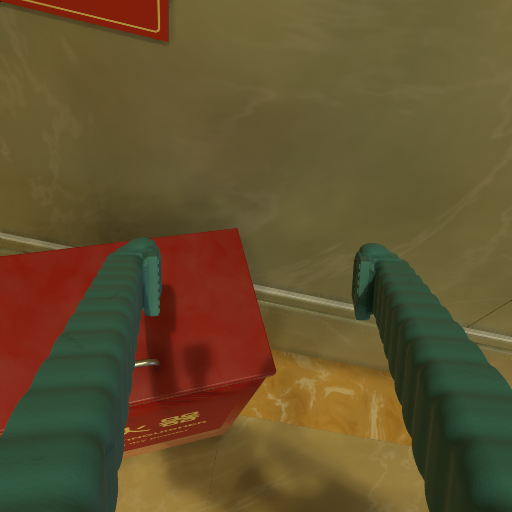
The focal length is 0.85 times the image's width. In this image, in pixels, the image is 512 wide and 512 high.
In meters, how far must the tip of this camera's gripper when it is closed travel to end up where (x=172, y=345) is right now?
0.24

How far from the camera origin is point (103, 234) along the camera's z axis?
0.75 m

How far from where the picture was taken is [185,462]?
934mm

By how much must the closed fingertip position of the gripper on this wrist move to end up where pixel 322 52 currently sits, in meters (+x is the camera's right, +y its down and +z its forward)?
(0.062, -0.205, 0.108)

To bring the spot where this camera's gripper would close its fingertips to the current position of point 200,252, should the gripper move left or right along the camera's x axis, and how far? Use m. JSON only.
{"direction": "left", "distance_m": 0.073}

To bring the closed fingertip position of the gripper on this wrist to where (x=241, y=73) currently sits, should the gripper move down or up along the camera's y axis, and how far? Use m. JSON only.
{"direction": "up", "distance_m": 0.198}

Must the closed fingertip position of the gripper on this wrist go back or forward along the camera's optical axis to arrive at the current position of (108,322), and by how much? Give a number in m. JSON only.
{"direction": "back", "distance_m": 0.148}

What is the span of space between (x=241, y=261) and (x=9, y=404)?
30.1 centimetres

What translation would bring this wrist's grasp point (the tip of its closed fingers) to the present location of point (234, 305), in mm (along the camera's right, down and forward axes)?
(-28, 48, 237)

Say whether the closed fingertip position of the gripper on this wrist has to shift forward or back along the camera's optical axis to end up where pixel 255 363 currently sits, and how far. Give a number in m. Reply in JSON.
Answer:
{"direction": "forward", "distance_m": 0.205}

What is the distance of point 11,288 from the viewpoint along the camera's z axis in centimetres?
50.4

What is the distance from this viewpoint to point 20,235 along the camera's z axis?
2.612 ft

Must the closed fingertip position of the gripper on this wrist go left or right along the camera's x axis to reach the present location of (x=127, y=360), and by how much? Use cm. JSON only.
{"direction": "left", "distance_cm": 4.4}

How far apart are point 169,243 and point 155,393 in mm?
190

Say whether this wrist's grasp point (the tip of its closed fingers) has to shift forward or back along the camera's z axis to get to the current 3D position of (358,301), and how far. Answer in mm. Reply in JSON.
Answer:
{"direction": "back", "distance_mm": 32}

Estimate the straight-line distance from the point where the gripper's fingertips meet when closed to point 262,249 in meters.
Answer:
0.42

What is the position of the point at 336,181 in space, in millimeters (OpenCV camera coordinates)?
(103, -95, 558)

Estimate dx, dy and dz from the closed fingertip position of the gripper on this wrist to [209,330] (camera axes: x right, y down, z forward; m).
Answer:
(-0.056, 0.075, 0.216)

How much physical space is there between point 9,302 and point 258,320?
0.940ft

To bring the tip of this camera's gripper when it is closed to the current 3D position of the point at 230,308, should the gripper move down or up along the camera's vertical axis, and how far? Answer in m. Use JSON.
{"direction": "down", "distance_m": 0.051}
